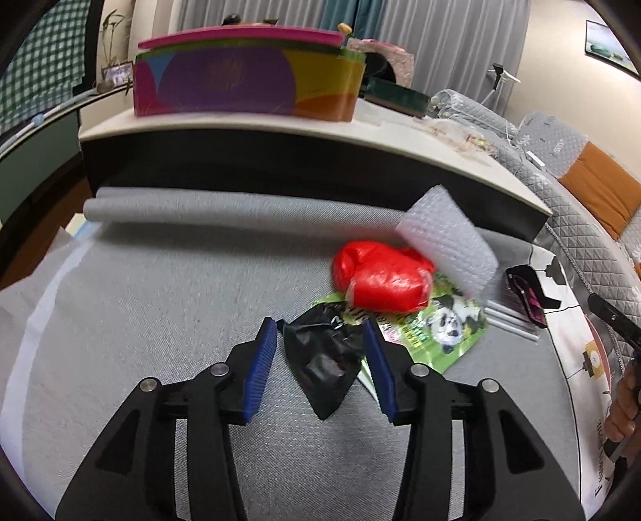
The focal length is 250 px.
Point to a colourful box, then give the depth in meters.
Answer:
(248,80), 0.167 meters

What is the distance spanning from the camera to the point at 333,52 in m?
0.152

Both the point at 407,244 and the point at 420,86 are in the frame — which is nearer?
the point at 407,244

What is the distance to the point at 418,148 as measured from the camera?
0.205 meters

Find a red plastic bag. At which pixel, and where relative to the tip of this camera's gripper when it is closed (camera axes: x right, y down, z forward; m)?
(381, 281), offset (0.040, -0.022, 0.030)

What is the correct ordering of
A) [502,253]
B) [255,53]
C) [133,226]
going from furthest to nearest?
1. [502,253]
2. [133,226]
3. [255,53]

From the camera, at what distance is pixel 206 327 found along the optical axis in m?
0.148

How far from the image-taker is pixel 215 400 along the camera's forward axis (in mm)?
62

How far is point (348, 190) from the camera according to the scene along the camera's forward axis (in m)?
0.207

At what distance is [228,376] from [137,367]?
0.098m

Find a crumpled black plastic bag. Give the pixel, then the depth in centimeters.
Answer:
[325, 361], 13.2 centimeters

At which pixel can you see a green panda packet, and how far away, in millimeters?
(445,333), 163 millimeters

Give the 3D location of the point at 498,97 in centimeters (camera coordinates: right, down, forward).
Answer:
(151.8, -139.7, 133.8)

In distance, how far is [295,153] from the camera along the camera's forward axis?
185mm

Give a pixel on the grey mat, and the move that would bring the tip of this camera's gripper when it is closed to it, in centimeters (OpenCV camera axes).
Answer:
[160, 321], offset (-11.0, 0.7, 1.1)

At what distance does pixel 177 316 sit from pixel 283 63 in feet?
0.710

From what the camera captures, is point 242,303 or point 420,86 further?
point 420,86

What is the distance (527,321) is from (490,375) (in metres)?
0.108

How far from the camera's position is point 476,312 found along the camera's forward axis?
0.174 metres

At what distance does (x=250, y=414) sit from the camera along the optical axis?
0.066 metres

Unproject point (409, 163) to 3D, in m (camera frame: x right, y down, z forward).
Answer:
(0.076, -0.084, 0.191)
